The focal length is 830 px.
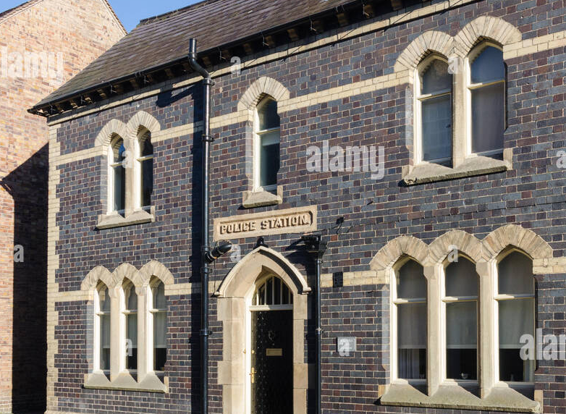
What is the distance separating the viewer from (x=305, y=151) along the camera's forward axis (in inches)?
573

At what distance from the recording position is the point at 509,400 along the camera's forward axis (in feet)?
37.4

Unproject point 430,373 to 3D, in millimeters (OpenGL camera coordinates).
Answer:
(2214, -2499, -12416)

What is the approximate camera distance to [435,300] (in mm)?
12471

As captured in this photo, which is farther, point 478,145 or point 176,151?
point 176,151

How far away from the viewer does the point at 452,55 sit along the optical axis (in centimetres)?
1261

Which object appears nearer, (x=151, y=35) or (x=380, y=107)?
(x=380, y=107)

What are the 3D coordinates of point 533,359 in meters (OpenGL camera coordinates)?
(3.48, -2.12, -11.37)

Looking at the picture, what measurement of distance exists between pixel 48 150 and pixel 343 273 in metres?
12.4

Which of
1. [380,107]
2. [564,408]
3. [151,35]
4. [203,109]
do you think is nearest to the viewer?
[564,408]

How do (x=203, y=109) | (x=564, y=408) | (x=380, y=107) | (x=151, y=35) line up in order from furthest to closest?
(x=151, y=35) > (x=203, y=109) > (x=380, y=107) > (x=564, y=408)

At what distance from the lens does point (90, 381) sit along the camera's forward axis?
18.2 meters

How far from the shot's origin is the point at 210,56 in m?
16.3

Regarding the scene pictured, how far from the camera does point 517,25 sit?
11902 millimetres

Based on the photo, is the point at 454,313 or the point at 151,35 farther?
the point at 151,35

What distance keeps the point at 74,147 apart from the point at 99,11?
25.9ft

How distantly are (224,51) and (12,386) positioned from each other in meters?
11.5

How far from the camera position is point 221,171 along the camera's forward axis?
16014 mm

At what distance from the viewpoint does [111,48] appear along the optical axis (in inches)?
830

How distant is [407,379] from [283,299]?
3188 mm

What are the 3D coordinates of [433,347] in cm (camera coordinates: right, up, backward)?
(227, -212, -1244)

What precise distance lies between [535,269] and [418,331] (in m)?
2.40

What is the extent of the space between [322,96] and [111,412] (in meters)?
8.16
